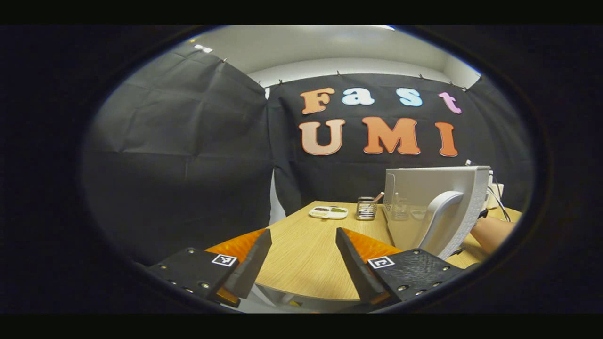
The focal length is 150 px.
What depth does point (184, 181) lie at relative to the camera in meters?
0.586

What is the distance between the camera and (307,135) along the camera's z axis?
3.600ft

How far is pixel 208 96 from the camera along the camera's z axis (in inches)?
27.47

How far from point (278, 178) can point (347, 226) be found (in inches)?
30.78

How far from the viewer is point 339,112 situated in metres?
1.002

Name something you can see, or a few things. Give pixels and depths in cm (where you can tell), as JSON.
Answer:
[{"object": "wire cup", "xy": [366, 208]}, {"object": "white divided dish", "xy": [329, 212], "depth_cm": 69.6}, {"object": "white microwave", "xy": [426, 186]}, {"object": "curved handle", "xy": [435, 212]}]

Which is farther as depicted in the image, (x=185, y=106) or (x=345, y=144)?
(x=345, y=144)

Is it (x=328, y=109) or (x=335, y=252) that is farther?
(x=328, y=109)

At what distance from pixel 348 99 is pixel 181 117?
112.4 cm

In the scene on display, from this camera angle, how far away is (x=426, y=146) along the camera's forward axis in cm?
68.5

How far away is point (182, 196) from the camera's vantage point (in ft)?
1.862

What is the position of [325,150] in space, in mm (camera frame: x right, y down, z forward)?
(166, -175, 1035)

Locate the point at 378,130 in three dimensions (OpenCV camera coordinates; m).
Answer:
(0.510, -0.319, 0.876)

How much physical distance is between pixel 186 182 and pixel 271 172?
700 millimetres

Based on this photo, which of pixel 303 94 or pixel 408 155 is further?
pixel 303 94

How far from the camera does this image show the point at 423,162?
69.9 centimetres

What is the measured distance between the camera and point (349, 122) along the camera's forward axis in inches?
38.11

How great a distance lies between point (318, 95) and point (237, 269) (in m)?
1.288
